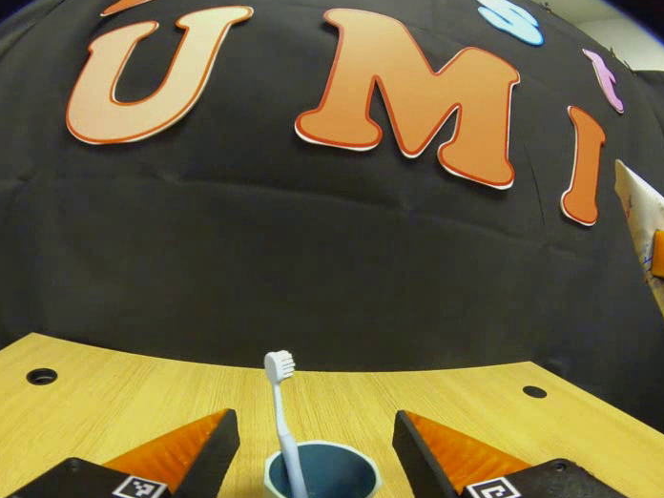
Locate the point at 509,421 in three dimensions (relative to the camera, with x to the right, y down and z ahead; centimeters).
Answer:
(29.3, 29.7, 35.1)

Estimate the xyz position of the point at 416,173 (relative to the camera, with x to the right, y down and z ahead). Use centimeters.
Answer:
(13.6, -14.1, 46.7)

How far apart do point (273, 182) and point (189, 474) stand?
415 millimetres

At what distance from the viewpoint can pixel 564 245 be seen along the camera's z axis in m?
0.56

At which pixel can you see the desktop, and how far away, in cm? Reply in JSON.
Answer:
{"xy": [89, 412], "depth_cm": 24.6}

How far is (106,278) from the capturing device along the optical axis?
0.40m

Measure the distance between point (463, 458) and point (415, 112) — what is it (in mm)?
501

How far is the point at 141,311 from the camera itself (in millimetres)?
424

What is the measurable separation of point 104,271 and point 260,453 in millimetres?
396

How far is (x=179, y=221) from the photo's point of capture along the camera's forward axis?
415 millimetres

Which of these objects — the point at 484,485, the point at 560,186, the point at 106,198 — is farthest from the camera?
the point at 560,186

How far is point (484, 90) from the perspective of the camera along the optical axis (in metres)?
0.45

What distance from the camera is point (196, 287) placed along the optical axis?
437mm

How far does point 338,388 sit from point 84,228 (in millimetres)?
526

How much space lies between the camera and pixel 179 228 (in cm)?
41.7

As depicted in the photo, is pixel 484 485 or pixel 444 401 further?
pixel 444 401

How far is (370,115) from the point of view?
0.43 meters

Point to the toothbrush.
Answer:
(291, 458)

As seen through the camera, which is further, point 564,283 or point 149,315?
point 564,283
